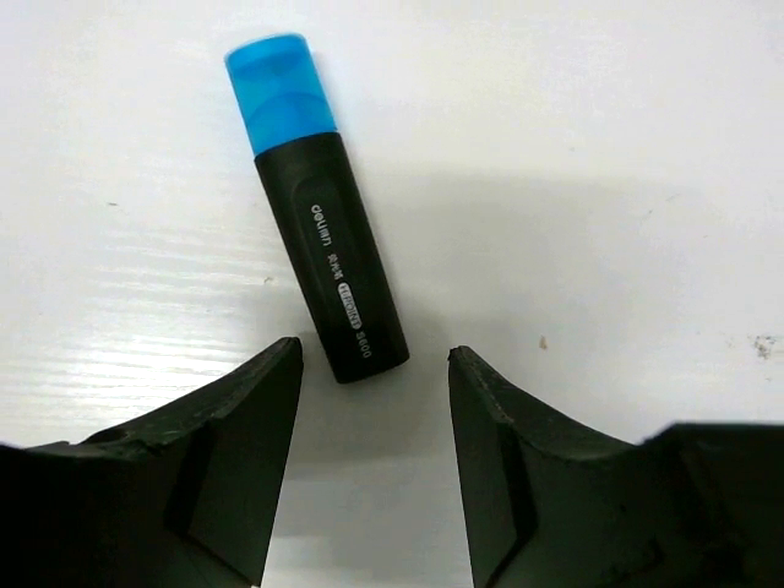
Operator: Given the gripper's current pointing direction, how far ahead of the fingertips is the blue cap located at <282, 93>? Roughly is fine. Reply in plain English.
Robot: The axial distance from the jaws to the blue cap located at <282, 93> is 2 inches.
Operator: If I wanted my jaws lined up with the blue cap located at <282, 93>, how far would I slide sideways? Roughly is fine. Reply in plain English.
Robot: Measured sideways from the fingers, the position of the blue cap located at <282, 93> is 1 inch to the left.
